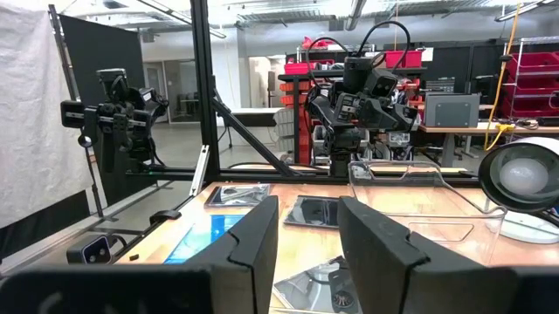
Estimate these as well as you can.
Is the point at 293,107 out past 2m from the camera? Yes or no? yes
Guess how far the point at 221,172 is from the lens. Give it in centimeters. 83.9
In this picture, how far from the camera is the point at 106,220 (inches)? 97.6
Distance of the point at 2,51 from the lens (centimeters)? 182.6
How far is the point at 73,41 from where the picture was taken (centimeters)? 225.7
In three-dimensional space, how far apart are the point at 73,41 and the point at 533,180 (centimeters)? 292.1
